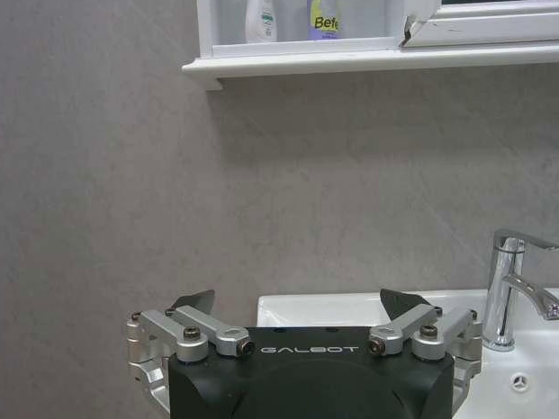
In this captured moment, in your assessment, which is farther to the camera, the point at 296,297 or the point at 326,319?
the point at 296,297

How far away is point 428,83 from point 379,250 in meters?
0.29

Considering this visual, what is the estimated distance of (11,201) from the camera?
642mm

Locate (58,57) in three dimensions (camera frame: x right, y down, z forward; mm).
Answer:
(-376, -259, 601)

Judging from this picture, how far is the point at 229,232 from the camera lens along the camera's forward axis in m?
0.63

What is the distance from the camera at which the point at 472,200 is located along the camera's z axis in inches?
23.94

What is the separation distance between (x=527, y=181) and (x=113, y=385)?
85.9 cm

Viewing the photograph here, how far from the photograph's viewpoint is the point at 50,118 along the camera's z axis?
0.62 metres

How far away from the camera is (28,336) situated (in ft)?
2.24

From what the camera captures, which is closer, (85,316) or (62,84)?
(62,84)

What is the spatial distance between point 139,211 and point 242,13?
380 millimetres

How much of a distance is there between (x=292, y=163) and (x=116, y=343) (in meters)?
0.48

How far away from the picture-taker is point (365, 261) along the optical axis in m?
0.63

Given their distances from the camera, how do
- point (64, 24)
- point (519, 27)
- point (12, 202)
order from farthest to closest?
point (12, 202), point (64, 24), point (519, 27)

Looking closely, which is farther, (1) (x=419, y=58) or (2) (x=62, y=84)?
(2) (x=62, y=84)

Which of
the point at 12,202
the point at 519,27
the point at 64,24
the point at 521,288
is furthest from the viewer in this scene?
the point at 12,202

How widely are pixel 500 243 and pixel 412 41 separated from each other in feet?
1.05

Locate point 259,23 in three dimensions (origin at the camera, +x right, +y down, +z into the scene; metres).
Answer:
(-0.028, -0.261, 0.498)

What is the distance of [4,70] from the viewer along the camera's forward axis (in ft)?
2.00

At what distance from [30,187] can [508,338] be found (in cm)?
85.8

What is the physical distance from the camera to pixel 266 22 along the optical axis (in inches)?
19.67

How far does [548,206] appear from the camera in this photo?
60.5cm

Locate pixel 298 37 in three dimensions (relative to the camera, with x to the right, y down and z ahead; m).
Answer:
(0.031, -0.282, 0.580)
